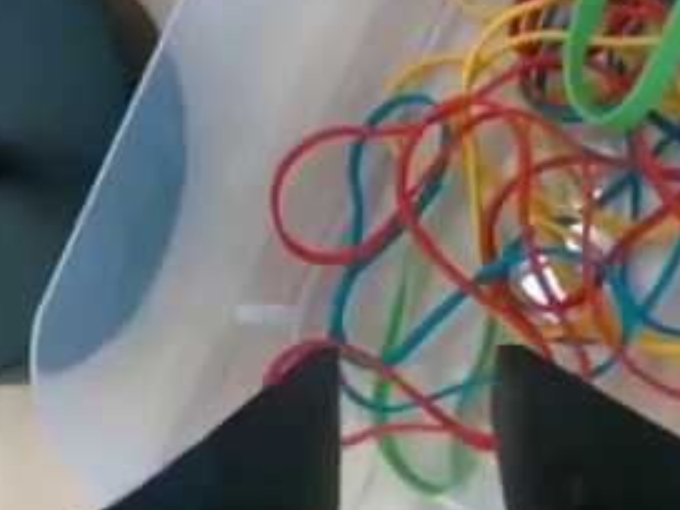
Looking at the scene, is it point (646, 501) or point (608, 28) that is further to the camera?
point (608, 28)

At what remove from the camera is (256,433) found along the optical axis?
7.8cm

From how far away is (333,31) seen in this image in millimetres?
231

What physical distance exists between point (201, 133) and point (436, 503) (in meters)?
0.129

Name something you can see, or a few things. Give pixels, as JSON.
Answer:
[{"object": "thin rubber bands", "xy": [618, 161]}]

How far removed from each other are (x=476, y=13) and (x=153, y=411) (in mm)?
150

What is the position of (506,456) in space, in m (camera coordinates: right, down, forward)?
(0.020, 0.024, 0.096)

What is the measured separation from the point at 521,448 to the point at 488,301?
10.3cm

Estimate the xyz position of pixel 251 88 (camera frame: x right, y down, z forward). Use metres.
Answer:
(-0.027, -0.050, 0.243)

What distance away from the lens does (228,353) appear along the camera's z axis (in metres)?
0.238

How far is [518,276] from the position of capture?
0.638 ft

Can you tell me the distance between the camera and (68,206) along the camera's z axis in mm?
239

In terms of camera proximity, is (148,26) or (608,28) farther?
(148,26)

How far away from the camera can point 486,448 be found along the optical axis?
0.199 metres

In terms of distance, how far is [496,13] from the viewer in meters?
0.204

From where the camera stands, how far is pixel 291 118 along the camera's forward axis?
0.235 meters

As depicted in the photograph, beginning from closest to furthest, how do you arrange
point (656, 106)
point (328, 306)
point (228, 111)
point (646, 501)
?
point (646, 501)
point (656, 106)
point (328, 306)
point (228, 111)

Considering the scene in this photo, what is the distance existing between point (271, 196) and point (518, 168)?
7.5 centimetres
